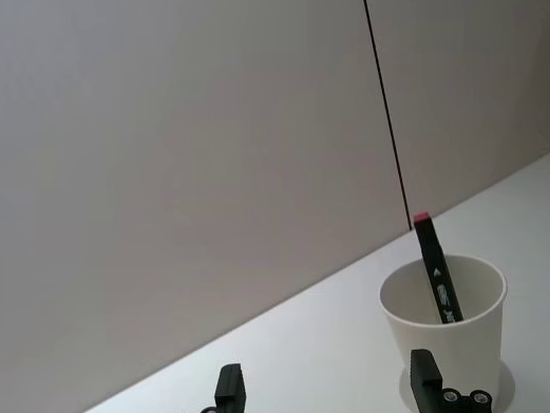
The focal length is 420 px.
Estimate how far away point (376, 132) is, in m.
0.534
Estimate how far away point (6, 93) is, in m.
0.343
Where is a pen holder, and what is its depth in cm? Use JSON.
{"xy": [463, 345], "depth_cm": 25.7}
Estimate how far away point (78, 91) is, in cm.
36.8
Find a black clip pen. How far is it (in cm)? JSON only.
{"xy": [431, 250], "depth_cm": 30.6}
